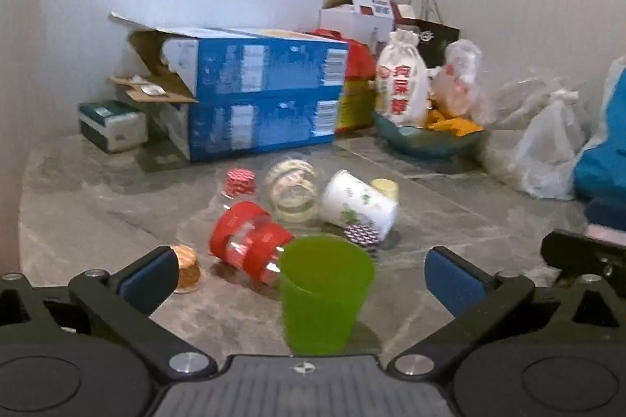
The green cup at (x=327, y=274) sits 30.1 centimetres from the camera.
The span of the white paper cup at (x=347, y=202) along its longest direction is 9.2 centimetres.
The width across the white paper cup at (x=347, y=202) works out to 5.5 centimetres.
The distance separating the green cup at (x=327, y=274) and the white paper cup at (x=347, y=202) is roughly 15.2 centimetres.
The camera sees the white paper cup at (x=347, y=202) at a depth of 44.3 centimetres.
